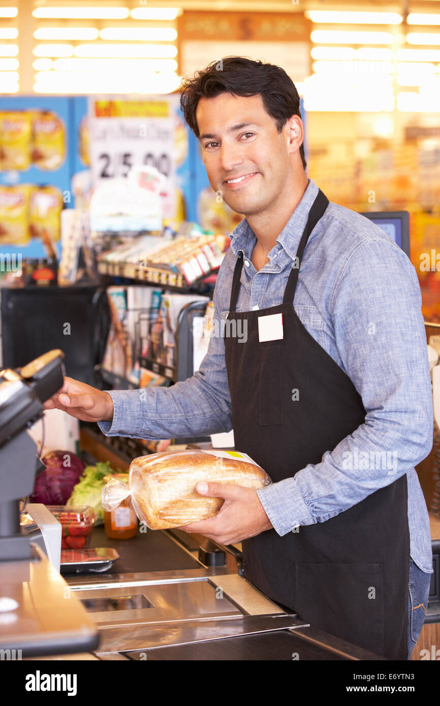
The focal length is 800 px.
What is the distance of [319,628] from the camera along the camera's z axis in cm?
177

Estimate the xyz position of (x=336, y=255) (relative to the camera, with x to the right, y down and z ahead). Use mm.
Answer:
(250, -210, 1727)

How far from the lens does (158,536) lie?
2.61 metres

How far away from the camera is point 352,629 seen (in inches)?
69.0

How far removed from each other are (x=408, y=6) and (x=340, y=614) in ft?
29.2

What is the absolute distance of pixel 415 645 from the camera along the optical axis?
7.70ft

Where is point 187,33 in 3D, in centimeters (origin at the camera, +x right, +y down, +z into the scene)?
(-35, -338, 850)

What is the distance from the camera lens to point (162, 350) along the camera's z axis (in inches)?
130

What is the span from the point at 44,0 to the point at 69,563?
25.2 feet

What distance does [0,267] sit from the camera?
6270 mm

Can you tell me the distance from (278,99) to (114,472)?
1.62 m

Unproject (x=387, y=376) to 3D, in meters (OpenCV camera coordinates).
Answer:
(0.33, 0.05, 1.60)

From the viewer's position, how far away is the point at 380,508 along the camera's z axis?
1744 mm

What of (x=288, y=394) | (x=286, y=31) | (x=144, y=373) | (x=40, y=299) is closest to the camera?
(x=288, y=394)

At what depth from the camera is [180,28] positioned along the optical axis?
848cm

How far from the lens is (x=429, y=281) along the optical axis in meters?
5.91

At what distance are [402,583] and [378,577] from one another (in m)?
0.06

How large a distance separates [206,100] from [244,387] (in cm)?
68

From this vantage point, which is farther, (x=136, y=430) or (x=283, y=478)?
(x=136, y=430)

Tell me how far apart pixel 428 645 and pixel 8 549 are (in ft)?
5.10

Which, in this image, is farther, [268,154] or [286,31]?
[286,31]

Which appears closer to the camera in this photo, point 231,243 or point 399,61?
point 231,243

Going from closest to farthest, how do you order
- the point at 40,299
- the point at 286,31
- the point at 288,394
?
the point at 288,394
the point at 40,299
the point at 286,31
